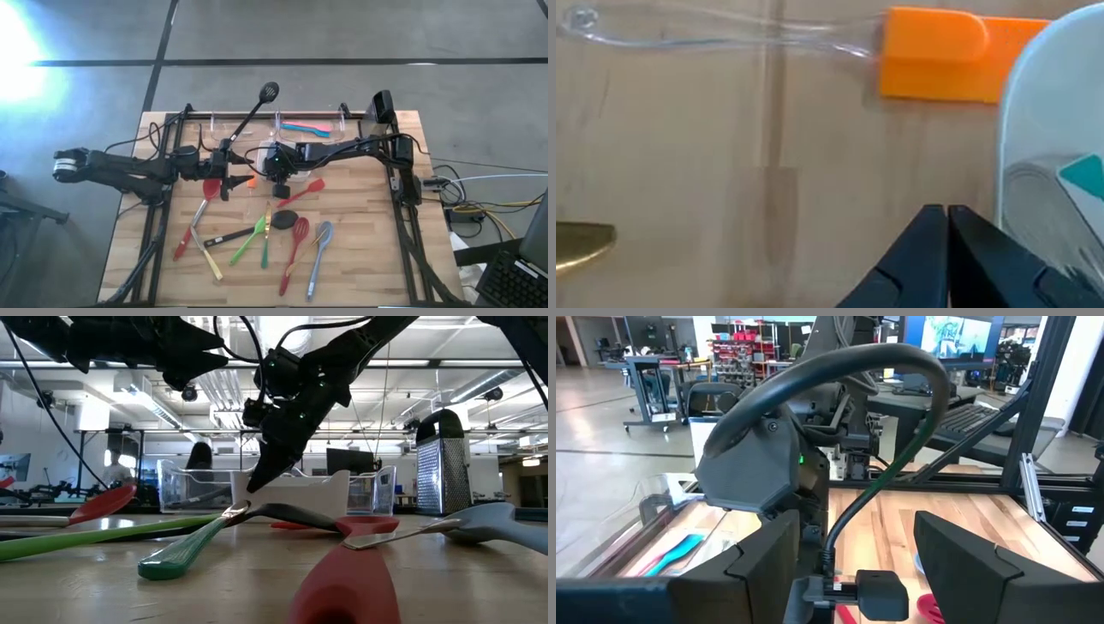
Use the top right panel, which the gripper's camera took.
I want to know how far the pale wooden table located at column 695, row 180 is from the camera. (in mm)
approximately 170 mm
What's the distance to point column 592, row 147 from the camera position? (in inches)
approximately 7.0 in
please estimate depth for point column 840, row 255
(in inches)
approximately 6.2 in
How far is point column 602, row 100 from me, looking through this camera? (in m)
approximately 0.182 m
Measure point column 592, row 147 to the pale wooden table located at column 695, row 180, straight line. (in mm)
approximately 37 mm
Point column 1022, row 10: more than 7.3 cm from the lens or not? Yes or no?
yes
